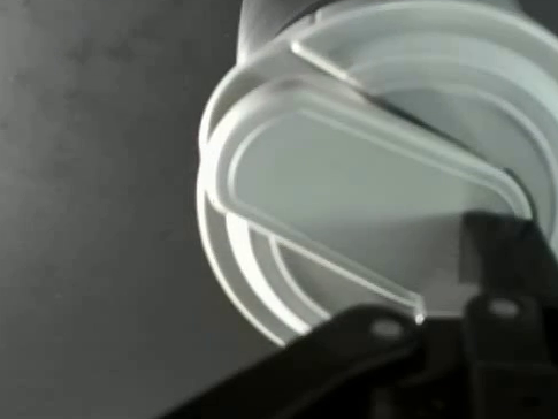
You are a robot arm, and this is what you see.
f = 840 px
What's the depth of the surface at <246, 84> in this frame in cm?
16.0 cm
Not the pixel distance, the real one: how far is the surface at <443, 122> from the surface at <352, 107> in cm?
1.8 cm
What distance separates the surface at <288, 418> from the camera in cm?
10.1 cm
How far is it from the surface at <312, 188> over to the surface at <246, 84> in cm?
2.4 cm
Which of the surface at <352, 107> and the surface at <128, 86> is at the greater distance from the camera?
the surface at <128, 86>
